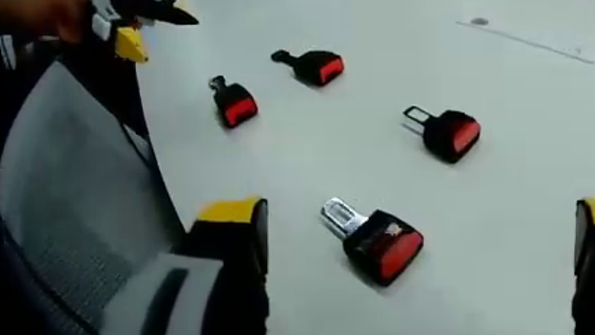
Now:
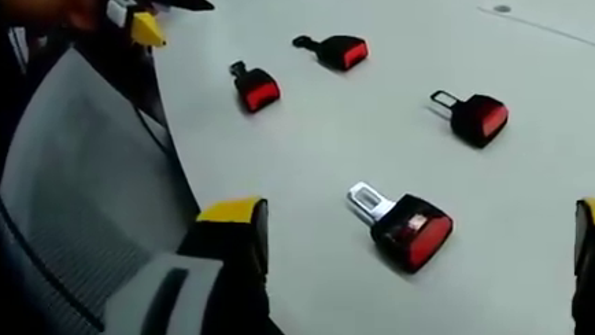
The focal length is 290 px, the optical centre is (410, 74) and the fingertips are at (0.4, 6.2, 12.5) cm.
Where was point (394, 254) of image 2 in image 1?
[366, 267]
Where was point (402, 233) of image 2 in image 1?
[373, 247]
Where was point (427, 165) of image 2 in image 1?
[399, 180]
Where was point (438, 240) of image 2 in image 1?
[409, 255]
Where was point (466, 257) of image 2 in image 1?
[438, 270]
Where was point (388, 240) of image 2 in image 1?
[360, 254]
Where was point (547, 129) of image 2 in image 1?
[522, 142]
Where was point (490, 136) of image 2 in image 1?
[461, 152]
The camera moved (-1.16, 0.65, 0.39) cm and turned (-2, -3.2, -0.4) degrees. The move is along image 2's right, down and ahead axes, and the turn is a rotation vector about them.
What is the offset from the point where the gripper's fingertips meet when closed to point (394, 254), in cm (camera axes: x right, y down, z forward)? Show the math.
In image 1: (366, 267)
Lens distortion: too large to triangulate
Estimated depth ≈ 17.6 cm
Right of the camera ≈ -1.2 cm
Down from the camera ≈ 12.8 cm
Offset = (right, down, depth) − fingertips = (-1.2, 12.8, 17.6) − (0.4, 6.2, 12.5) = (-1.6, 6.6, 5.1) cm
Between the fingers? no
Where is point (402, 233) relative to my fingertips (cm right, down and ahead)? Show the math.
In image 1: (373, 247)
Lens distortion: too large to triangulate
Estimated depth ≈ 18.0 cm
Right of the camera ≈ -0.6 cm
Down from the camera ≈ 11.1 cm
Offset = (right, down, depth) − fingertips = (-0.6, 11.1, 18.0) − (0.4, 6.2, 12.5) = (-1.0, 4.9, 5.5) cm
Between the fingers? no
